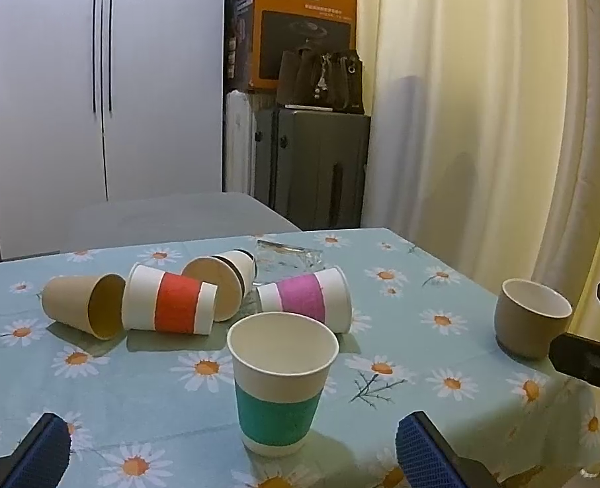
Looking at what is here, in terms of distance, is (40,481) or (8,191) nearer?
(40,481)

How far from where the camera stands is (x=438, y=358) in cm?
41.8

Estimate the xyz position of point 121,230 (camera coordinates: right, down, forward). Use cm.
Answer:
(-37.7, -3.7, 81.5)

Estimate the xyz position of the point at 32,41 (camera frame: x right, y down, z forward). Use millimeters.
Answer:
(-981, -846, 1205)

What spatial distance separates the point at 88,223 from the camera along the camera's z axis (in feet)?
2.786

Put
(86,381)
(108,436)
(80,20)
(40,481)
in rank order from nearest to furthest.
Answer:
(40,481) < (108,436) < (86,381) < (80,20)

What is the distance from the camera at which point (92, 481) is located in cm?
22.3

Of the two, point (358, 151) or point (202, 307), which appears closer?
point (202, 307)

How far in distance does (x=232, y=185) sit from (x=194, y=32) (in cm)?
68.7

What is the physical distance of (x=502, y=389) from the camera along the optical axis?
0.373m

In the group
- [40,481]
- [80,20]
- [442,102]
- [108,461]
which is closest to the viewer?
[40,481]

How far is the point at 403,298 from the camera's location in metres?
0.550

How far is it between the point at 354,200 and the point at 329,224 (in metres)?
0.125

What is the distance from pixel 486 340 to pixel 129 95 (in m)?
1.527

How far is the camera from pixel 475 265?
1.146m

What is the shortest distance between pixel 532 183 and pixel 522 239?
5.80 inches

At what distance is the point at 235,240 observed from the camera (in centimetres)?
69.9

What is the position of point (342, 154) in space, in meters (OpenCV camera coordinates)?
(0.152, -0.308, 1.385)

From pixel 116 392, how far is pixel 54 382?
0.216 ft

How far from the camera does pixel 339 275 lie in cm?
42.9

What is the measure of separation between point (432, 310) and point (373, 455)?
10.91 inches

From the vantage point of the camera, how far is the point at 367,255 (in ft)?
2.273

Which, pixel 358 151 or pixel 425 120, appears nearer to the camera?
pixel 425 120
